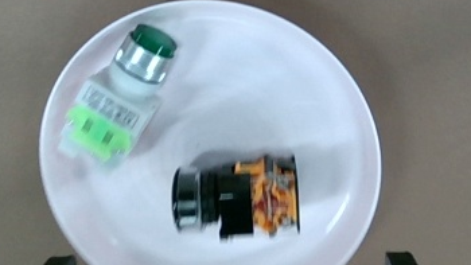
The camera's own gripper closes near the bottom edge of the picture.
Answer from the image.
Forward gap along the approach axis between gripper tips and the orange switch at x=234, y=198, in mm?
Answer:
~106 millimetres
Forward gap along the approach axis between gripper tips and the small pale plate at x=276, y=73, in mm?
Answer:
~123 millimetres
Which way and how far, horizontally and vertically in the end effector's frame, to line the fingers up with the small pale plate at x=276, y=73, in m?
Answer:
right: 0.018 metres and up: 0.046 metres
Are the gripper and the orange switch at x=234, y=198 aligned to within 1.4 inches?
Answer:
yep
